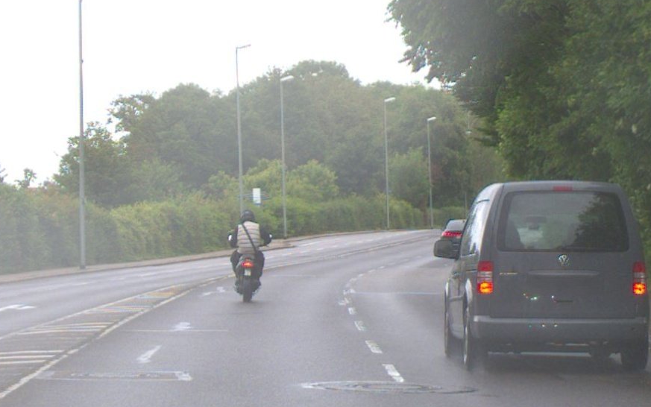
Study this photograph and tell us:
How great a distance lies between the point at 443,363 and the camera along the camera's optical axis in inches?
921

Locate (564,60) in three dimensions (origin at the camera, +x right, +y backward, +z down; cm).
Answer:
(499, -5375, -296)

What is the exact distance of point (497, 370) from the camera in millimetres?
22096

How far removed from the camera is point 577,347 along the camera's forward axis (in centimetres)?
2380

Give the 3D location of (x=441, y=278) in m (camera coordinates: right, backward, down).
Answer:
(1.08, -23.74, 0.69)

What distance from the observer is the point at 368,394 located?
1919 cm

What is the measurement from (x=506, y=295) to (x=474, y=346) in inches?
22.2

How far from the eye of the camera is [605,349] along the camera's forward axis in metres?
26.2

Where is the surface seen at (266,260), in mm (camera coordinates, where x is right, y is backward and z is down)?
(-1029, -44921, 1000)

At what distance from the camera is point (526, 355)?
23716 millimetres

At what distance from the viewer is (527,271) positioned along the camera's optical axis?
23595mm

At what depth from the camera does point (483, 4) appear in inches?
2074

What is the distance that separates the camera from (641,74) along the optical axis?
4514 centimetres

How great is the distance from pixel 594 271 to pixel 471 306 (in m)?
3.44

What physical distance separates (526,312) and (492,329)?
65cm
